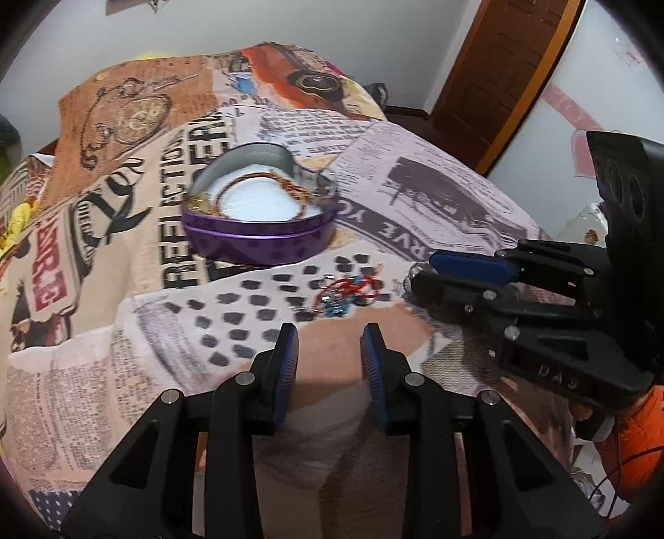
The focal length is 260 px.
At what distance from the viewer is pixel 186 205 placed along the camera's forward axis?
129 millimetres

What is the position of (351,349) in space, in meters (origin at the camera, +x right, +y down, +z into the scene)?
(0.009, 0.041, 0.122)

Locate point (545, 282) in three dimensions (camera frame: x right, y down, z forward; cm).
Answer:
(12.9, 0.9, 11.5)

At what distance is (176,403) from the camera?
0.197 ft

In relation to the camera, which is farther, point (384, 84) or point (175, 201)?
point (384, 84)

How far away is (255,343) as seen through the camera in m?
0.12

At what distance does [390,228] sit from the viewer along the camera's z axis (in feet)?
0.62

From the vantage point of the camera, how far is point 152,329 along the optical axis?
10.6cm

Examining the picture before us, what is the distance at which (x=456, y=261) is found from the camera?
140 millimetres

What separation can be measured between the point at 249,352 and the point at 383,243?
0.12 m

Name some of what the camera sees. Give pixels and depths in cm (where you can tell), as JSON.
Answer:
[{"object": "brownish beaded strand", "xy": [266, 187]}, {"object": "printed bedspread", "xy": [436, 187], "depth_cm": 23.3}]

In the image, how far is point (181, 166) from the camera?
0.18 meters

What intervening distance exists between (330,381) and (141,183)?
21.3 centimetres

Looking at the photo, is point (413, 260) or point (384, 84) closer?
point (413, 260)

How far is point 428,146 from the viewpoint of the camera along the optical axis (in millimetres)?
290

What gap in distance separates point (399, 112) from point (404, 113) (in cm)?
5.6

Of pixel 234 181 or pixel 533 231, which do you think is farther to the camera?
pixel 533 231

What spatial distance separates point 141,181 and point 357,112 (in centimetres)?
51.7
